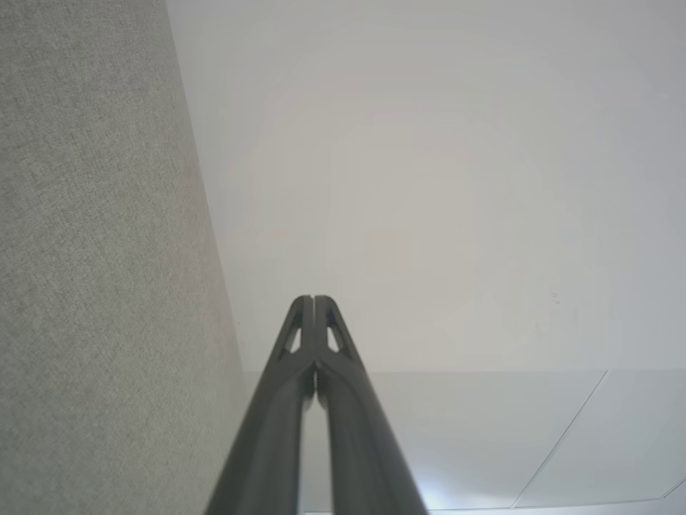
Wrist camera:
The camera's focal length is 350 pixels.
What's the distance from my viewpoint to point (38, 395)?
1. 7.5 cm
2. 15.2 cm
2
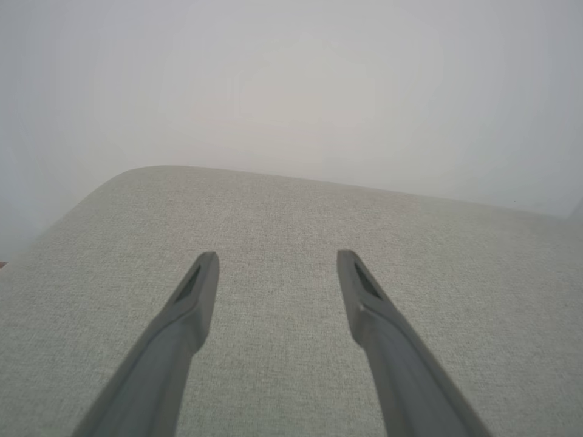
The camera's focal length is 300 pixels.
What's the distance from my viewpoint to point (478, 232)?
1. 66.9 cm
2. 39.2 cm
2
